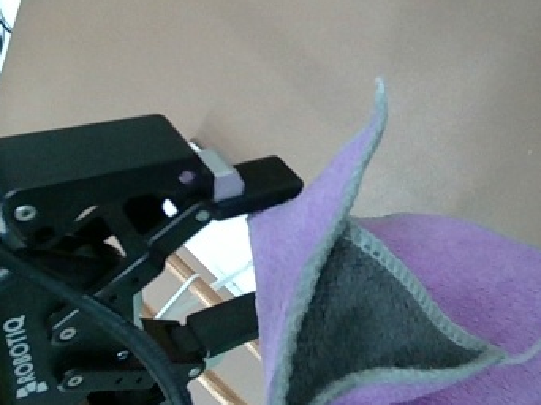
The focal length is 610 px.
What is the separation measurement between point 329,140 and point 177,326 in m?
0.274

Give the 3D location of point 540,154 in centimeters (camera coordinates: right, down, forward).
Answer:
(18.3, -3.3, 40.1)

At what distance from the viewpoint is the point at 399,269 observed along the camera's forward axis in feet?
0.614

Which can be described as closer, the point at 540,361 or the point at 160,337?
the point at 540,361

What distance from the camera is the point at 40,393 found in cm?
21.7

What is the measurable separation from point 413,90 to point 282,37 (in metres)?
0.121

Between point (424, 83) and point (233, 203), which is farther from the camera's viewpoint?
point (424, 83)

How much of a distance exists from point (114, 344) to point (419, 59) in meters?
0.307

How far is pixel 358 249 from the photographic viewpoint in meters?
0.185

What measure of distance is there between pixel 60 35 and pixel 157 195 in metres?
0.520

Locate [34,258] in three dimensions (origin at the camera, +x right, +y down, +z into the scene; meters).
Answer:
(-0.074, 0.018, 0.200)

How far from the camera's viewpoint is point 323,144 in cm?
50.7

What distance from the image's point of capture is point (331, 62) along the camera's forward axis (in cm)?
47.8

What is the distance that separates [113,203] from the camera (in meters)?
0.205

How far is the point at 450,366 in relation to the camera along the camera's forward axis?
180mm

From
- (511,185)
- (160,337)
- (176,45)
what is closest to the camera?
(160,337)

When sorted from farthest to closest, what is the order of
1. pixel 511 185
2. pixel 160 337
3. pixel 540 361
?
1. pixel 511 185
2. pixel 160 337
3. pixel 540 361

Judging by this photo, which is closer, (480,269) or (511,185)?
(480,269)

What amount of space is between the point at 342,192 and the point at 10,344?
118 millimetres

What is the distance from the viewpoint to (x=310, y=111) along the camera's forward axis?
505 millimetres

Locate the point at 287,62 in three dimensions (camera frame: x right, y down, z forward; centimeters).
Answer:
(1.5, -11.4, 50.3)

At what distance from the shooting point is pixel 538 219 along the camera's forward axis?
41.7 centimetres

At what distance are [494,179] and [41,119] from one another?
533mm
